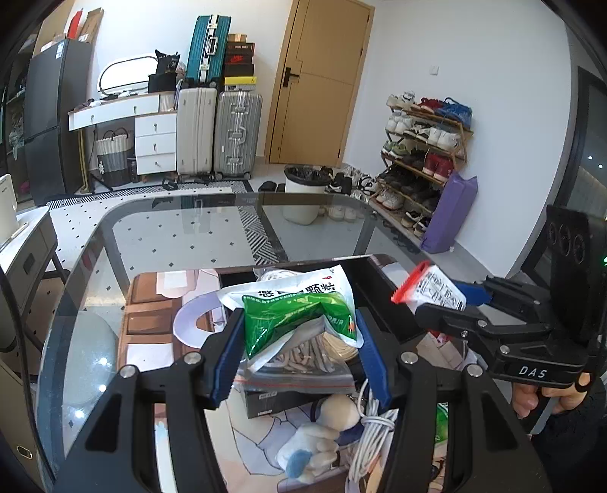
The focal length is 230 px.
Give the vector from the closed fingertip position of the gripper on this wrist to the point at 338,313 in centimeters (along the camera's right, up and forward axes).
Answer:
(1.8, 0.4, -1.7)

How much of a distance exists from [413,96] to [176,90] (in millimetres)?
1773

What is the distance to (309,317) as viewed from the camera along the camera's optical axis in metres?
0.111

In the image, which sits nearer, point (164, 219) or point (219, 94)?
point (164, 219)

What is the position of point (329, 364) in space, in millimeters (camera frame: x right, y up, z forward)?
(18, -76, 144)

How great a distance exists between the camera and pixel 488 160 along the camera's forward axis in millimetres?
1091

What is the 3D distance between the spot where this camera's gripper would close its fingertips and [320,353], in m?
0.039

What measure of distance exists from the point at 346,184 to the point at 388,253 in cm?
154.8

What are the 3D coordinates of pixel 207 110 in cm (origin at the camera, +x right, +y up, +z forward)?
(-70.2, 105.1, 138.8)

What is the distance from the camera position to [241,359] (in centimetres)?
9.9

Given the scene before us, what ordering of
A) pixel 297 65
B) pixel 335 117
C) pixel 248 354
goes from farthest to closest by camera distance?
pixel 335 117 → pixel 297 65 → pixel 248 354

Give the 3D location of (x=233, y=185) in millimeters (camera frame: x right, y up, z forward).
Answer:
(-537, 520, 1718)

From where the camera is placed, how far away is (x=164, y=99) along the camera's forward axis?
1.225 metres

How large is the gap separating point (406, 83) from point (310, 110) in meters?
1.035

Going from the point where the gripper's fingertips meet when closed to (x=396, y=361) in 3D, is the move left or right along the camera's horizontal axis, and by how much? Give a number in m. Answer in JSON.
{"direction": "right", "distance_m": 0.035}

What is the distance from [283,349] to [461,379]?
0.081 metres

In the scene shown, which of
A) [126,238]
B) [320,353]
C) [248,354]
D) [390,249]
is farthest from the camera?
[390,249]

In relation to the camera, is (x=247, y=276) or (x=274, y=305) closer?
(x=274, y=305)

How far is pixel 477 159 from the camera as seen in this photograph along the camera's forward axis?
1.164 metres

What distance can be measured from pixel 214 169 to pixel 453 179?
5.750ft

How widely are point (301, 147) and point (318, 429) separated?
8.419 feet

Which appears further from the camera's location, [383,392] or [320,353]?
[320,353]

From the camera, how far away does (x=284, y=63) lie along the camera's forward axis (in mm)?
1696

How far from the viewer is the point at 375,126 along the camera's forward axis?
203.6 centimetres

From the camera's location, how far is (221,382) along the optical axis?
0.070 m

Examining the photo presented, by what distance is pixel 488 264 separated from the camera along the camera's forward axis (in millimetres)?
1219

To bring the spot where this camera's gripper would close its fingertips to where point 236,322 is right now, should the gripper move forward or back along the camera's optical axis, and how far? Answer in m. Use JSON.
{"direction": "back", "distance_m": 0.030}
